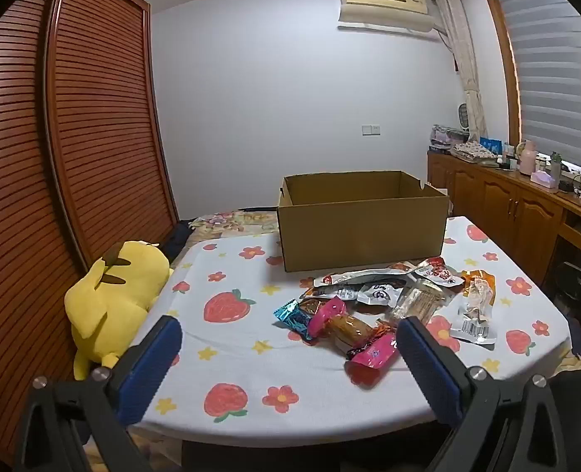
Which one is closer to the lens, the yellow plush toy at pixel (119, 297) or the strawberry-print table at pixel (251, 368), in this image? Use a full sentence.
Answer:
Of the two, the yellow plush toy at pixel (119, 297) and the strawberry-print table at pixel (251, 368), the one nearest the camera is the strawberry-print table.
Less than 20 centimetres from the camera: is that where the small blue packet at pixel (293, 318) is?
Answer:
no
Give the depth of the pink-wrapped pastry at pixel (351, 335) relative to the camera. Roughly is fine. Use a full sentence.
Answer:
The z-distance from the camera to the pink-wrapped pastry at pixel (351, 335) is 27 centimetres.
Less than 470 centimetres between the lens and point (292, 168)?
Answer:
yes
Distance of point (401, 230) from the lens? Roughly is fine. Use a full sentence.
Answer:
Relative to the camera, point (401, 230) sits at a depth of 41 centimetres.
What is the Euclidean distance between the pink-wrapped pastry at pixel (351, 335) and the strawberry-print table at pixel (251, 368)? Roughly is fine. Use a full sentence.
Answer:
The strawberry-print table at pixel (251, 368) lies at a distance from the pink-wrapped pastry at pixel (351, 335) of about 12 centimetres.
What distance is point (323, 430) from the camera at? Roughly is fine. Use a full sentence.
Answer:
The depth of point (323, 430) is 19 centimetres.
